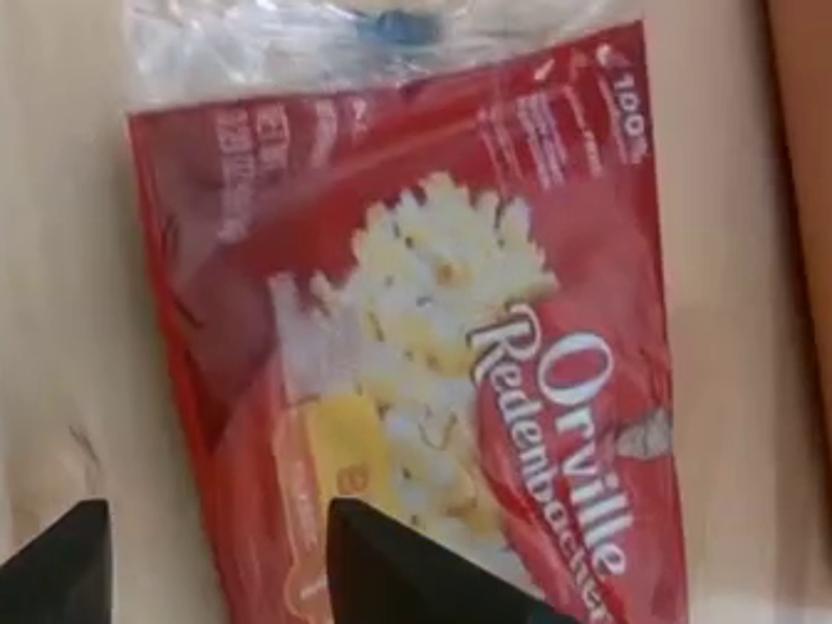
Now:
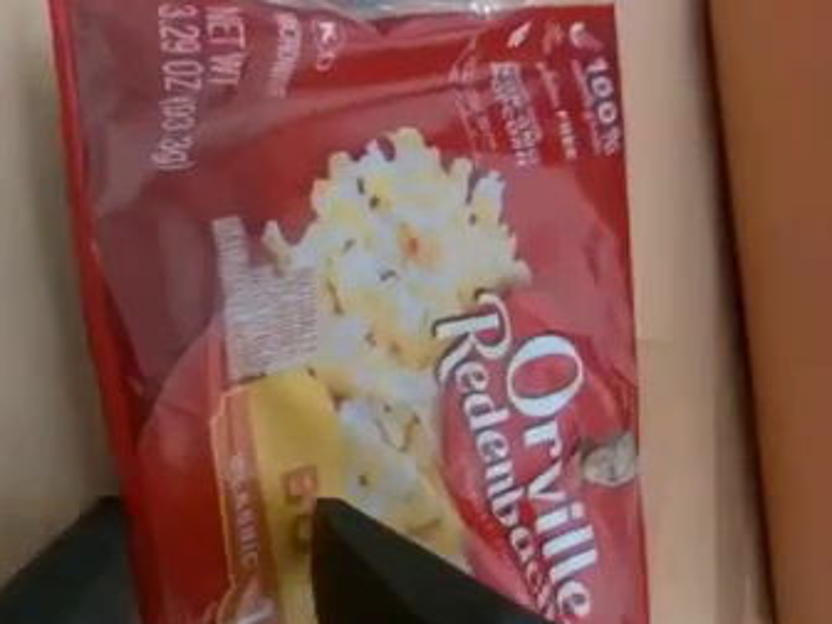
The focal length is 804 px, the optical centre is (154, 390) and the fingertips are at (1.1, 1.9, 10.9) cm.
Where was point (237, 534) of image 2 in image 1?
[299, 524]
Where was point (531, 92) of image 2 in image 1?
[556, 119]
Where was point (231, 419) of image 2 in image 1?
[291, 434]
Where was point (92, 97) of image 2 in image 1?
[166, 198]
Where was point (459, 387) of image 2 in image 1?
[493, 387]
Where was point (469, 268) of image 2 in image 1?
[499, 285]
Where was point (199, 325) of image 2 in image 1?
[260, 363]
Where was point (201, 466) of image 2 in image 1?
[266, 473]
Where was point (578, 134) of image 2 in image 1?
[604, 150]
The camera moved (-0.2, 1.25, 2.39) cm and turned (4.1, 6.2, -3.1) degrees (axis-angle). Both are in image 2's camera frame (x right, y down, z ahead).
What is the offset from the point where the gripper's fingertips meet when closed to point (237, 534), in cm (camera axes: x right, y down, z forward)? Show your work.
Match in image 1: (299, 524)
Lens distortion: small
With the camera's turn undone = (299, 524) rotated by (-4.1, -6.2, 3.1) degrees = (203, 587)
Disparity in y = 587 - 534 = 53 px
Pixels from centre = 587 - 390 = 197 px
Depth = (focal length * move down - pixels from centre * move ahead) / disparity = (804 * 1.25 - 197 * 2.39) / 53 = (1005 - 470.83) / 53 = 534.17 / 53 = 10.1 cm
Right of the camera = (x - centre x) * depth / focal length = (237 - 154) * 10.1 / 804 = 1.0 cm
Down from the camera = (y - centre y) * depth / focal length = (534 - 390) * 10.1 / 804 = 1.8 cm
From the fingertips = (right, down, depth) - fingertips = (1.0, 1.8, 10.1) - (1.1, 1.9, 10.9) = (-0.1, -0.1, -0.8) cm
Would the fingertips close on that exact spot? yes
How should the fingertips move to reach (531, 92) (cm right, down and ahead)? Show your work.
Match in image 1: (556, 119)
Lens distortion: small
With the camera's turn undone = (556, 119) rotated by (-4.1, -6.2, 3.1) degrees = (457, 211)
Disparity in y = 211 - 92 = 119 px
Pixels from centre = 211 - 390 = -179 px
Depth = (focal length * move down - pixels from centre * move ahead) / disparity = (804 * 1.25 - (-179) * 2.39) / 119 = (1005 - (-427.81)) / 119 = 1432.81 / 119 = 12.0 cm
Right of the camera = (x - centre x) * depth / focal length = (531 - 154) * 12.0 / 804 = 5.6 cm
Down from the camera = (y - centre y) * depth / focal length = (92 - 390) * 12.0 / 804 = -4.4 cm
From the fingertips = (right, down, depth) - fingertips = (5.6, -4.4, 12.0) - (1.1, 1.9, 10.9) = (4.5, -6.3, 1.1) cm
Would the fingertips close on that exact spot? no
